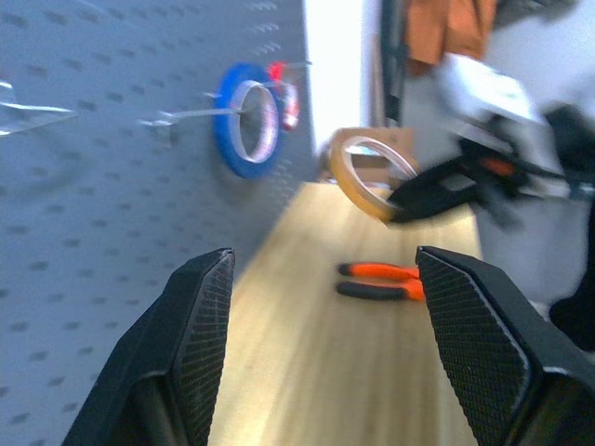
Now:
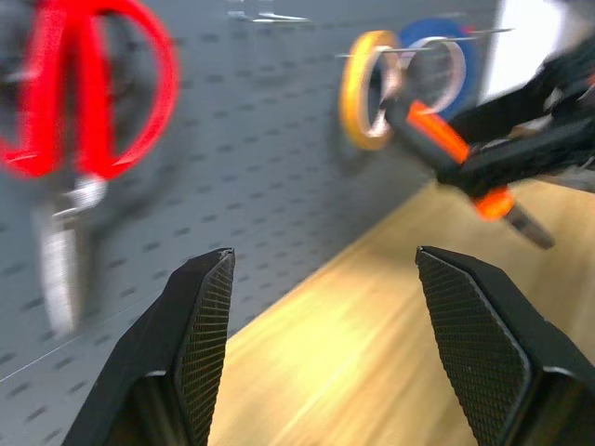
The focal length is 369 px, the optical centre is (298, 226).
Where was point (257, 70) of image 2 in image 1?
[13, 187]
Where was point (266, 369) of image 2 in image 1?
out of view
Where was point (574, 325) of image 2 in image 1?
hidden
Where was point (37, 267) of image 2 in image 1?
out of view
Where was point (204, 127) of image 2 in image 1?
out of view
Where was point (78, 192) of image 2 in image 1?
out of view
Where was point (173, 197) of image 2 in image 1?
out of view
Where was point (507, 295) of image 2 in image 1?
on the gripper
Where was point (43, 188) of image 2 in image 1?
out of view
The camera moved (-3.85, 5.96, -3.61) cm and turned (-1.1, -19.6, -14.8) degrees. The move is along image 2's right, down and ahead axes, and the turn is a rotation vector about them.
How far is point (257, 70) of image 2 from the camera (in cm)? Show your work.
In image 1: (13, 187)
Lens distortion: too large to triangulate
Estimated depth ≈ 26.3 cm
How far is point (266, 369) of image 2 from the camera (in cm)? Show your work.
In image 1: out of view, so can't triangulate
Estimated depth ≈ 30.8 cm
